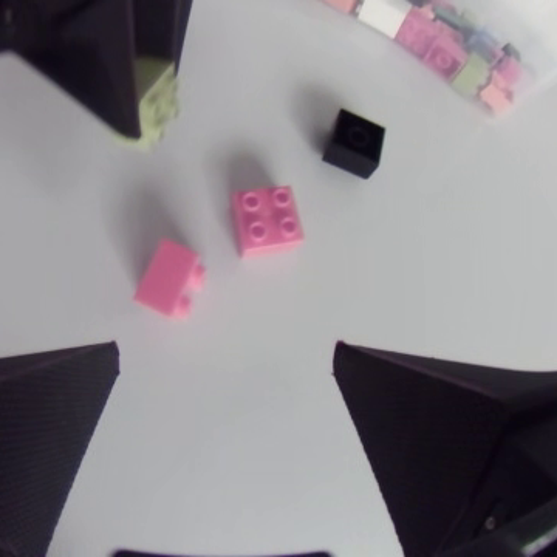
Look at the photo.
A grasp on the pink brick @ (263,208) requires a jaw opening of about 0.033m.
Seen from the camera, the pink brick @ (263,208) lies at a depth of 0.177m.
